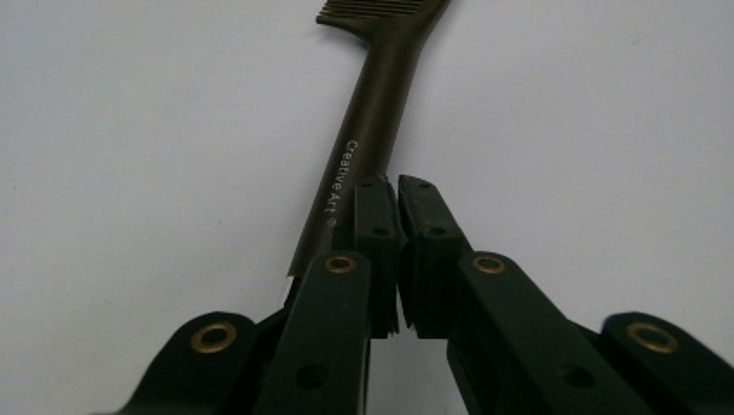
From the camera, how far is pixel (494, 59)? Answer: roughly 14.9 centimeters
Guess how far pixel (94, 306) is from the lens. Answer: roughly 11.8 centimeters
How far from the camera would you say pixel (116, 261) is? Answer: roughly 12.3 centimeters
